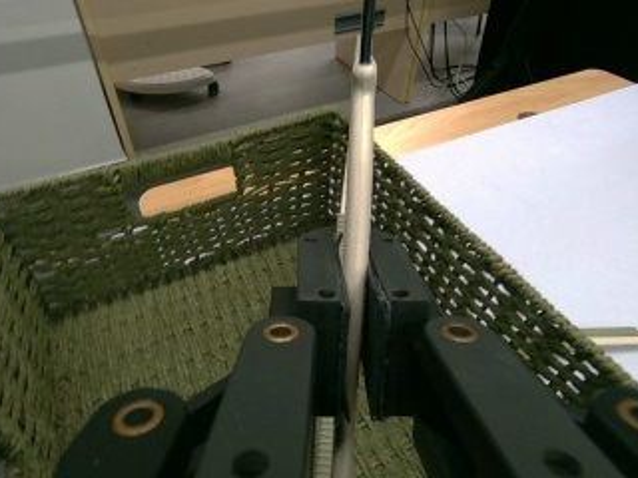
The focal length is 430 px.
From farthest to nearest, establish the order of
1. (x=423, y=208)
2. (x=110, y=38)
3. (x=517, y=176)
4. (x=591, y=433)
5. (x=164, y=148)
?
1. (x=164, y=148)
2. (x=110, y=38)
3. (x=517, y=176)
4. (x=423, y=208)
5. (x=591, y=433)

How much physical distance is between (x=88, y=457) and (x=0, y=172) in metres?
1.480

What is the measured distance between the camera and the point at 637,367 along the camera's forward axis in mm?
325

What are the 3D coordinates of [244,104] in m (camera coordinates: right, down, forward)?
(-0.321, -0.575, 1.834)

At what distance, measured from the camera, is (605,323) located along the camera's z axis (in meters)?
0.353

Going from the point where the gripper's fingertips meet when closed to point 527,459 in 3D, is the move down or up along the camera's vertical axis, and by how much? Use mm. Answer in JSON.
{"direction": "down", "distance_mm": 17}

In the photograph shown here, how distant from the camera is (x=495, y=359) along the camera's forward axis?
0.066m

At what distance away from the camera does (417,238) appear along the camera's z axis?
0.953 ft

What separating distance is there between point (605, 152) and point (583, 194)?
0.346 ft

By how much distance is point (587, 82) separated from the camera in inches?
28.49

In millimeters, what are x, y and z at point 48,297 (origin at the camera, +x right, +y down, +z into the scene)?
(-205, 45, 318)

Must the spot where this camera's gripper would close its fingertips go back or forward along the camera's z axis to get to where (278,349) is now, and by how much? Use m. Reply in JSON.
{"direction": "back", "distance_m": 0.046}

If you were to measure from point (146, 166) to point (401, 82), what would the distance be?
174.9cm

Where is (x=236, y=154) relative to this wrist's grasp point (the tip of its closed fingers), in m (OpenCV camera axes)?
(-0.067, -0.071, 0.207)

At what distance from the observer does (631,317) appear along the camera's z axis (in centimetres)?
35.9

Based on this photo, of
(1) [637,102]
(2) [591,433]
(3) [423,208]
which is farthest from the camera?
(1) [637,102]

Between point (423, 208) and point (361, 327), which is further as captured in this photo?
point (423, 208)

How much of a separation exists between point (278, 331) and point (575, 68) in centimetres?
160.3

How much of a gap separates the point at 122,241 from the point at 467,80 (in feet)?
6.528

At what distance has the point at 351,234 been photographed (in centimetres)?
9.0

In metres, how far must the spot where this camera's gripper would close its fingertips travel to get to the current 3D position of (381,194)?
0.208

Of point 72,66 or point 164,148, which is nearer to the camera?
point 72,66

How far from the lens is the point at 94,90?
4.027 feet

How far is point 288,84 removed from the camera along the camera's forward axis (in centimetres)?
199.1

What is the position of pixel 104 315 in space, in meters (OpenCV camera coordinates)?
(-0.169, 0.060, 0.332)

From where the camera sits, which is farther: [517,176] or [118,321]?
[517,176]

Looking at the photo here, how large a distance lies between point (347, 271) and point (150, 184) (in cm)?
24.9
